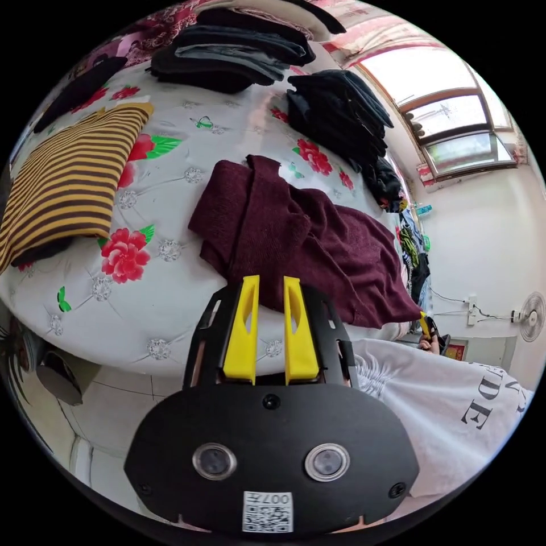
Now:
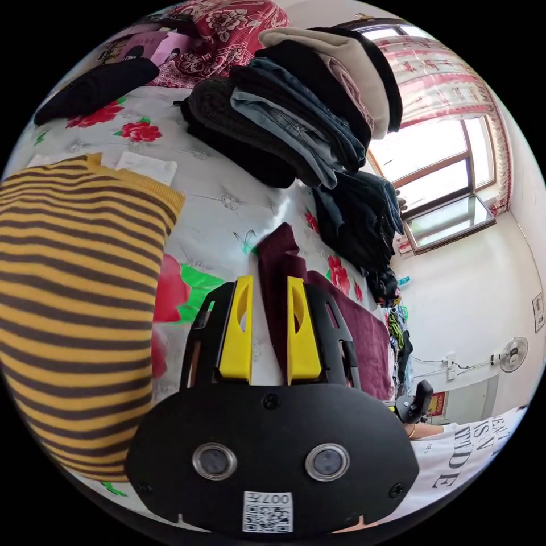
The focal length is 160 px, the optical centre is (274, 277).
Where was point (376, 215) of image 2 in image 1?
[339, 97]
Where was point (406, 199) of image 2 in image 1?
[422, 124]
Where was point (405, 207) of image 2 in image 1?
[422, 133]
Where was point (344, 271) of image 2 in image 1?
[323, 155]
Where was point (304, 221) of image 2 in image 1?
[268, 113]
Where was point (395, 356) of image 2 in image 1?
[408, 274]
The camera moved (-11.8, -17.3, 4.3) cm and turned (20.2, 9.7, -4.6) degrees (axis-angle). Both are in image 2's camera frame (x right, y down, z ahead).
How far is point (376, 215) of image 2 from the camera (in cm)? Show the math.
Match in image 1: (339, 97)
Lens distortion: too large to triangulate
Depth by eye ~ 35.1 cm
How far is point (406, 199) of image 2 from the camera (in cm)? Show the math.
Match in image 1: (422, 124)
Lens distortion: too large to triangulate
Depth by eye ~ 142.5 cm
